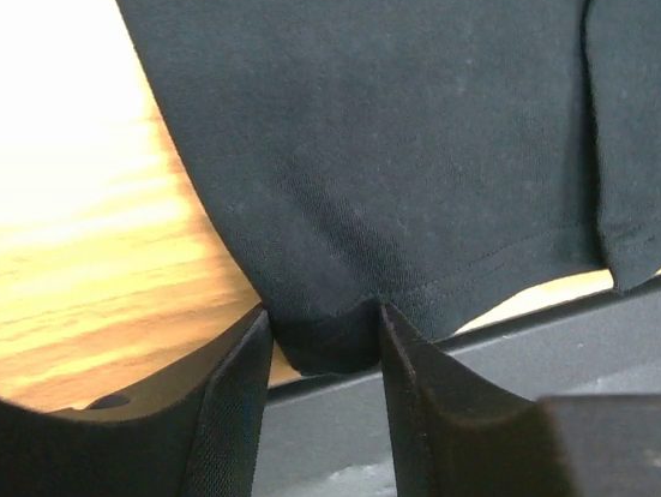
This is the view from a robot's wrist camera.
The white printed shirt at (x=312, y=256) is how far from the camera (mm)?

I don't see any white printed shirt in this image.

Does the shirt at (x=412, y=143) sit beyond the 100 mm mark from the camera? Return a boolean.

true

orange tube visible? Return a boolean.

false

